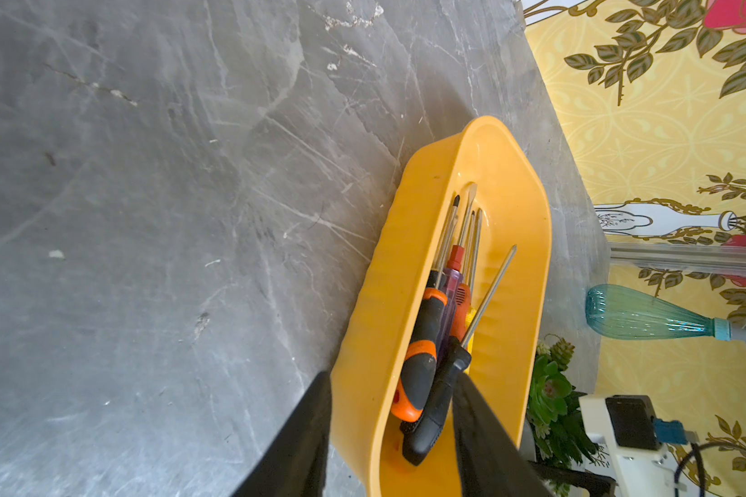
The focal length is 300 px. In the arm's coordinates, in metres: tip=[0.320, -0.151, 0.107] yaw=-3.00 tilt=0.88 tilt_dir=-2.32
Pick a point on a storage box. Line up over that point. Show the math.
Storage box: at (392, 245)
Spot straight below the gripper: (262, 320)
Offset right in the image ≈ 0.076 m
Offset up in the image ≈ 0.038 m
Image right, in the arm's axes = (cos(yaw), sin(yaw)) = (cos(-3.00), sin(-3.00)) = (-0.990, -0.141)
Image up, in the arm's axes = (-sin(yaw), cos(yaw)) = (0.141, -0.990)
Move = offset right × image right + offset up × image up = 0.076 × (-0.990, -0.141) + 0.038 × (0.141, -0.990) = (-0.070, -0.048) m
Target = tip + move = (0.320, -0.151) + (-0.070, -0.048) = (0.250, -0.199) m
Length of the move = √((-0.070)² + (-0.048)²) = 0.085 m
Lined up before moving (within 0.02 m)? 0.085 ≥ 0.02, so no
